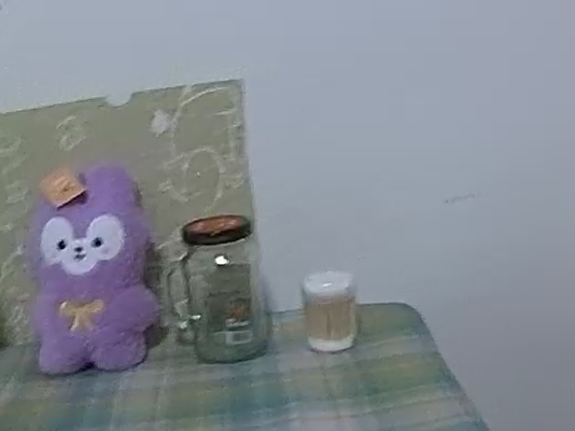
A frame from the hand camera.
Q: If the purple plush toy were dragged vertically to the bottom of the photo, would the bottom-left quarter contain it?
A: yes
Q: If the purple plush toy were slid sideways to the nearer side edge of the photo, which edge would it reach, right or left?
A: left
